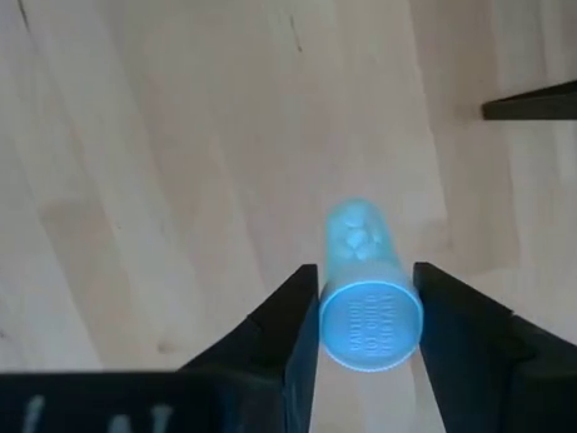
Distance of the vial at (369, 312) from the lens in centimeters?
9.2 cm

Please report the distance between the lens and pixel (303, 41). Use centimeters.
26.2 cm

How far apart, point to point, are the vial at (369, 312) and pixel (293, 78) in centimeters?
21.0 cm

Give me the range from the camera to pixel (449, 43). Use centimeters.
25.3 cm

